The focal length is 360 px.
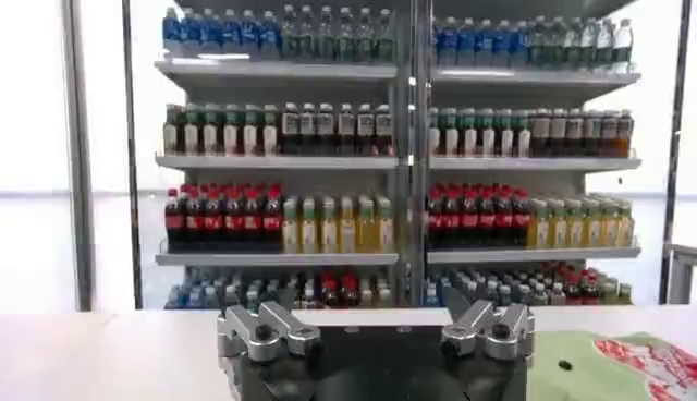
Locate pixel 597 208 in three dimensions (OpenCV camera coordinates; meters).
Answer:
(0.996, 0.014, 1.435)

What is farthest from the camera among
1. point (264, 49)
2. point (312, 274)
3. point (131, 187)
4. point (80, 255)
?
point (80, 255)

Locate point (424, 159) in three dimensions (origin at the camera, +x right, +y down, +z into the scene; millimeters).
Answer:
(263, -161, 1271)

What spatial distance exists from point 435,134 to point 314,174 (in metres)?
0.564

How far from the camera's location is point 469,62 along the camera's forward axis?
144.9 centimetres

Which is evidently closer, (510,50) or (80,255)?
(510,50)

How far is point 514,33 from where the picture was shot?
1.432 m

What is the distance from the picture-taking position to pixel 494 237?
4.717 feet

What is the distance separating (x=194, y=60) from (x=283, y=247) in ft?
2.529

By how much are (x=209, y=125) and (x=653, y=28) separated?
246.2cm

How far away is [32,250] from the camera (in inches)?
74.87

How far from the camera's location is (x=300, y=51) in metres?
1.385

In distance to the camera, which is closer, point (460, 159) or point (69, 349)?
point (69, 349)

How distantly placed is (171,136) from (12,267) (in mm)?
1400

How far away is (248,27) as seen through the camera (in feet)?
4.413

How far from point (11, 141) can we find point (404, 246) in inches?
82.11

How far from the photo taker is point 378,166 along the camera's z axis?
1.350 metres

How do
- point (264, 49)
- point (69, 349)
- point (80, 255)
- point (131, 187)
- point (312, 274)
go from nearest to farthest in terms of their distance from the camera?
point (69, 349)
point (131, 187)
point (264, 49)
point (312, 274)
point (80, 255)

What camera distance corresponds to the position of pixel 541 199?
1.495 metres

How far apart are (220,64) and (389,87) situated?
0.673m

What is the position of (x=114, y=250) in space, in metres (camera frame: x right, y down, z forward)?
(-1.264, 0.241, 1.921)

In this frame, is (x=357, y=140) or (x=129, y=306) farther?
(x=129, y=306)

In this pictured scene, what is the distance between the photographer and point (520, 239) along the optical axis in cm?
144.9
